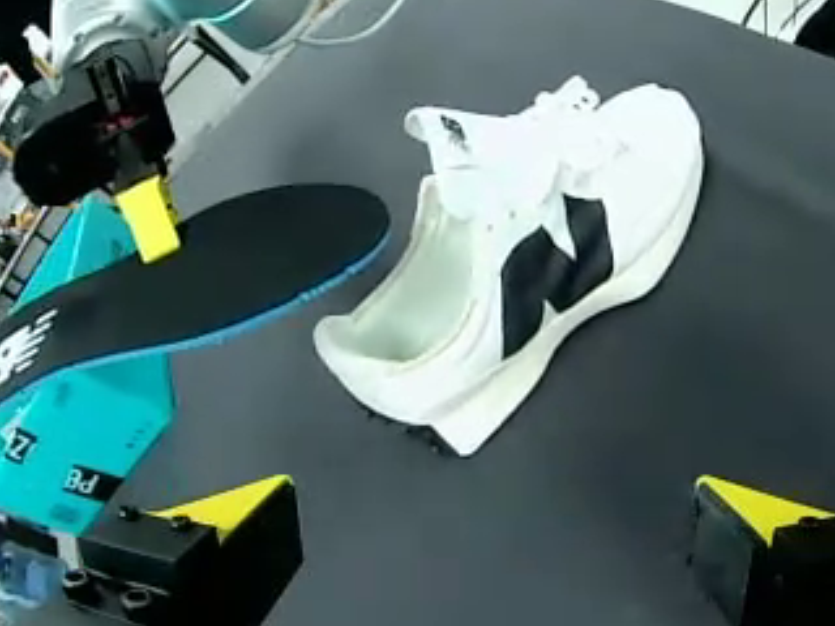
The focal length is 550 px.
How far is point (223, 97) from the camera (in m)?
3.003
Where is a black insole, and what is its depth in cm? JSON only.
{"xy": [267, 251], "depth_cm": 24.6}
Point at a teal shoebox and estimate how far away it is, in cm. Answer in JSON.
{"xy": [74, 434], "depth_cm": 46.0}
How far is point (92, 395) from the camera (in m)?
0.455
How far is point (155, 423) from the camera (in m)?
0.520
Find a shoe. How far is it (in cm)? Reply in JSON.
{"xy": [557, 207], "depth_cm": 31.1}
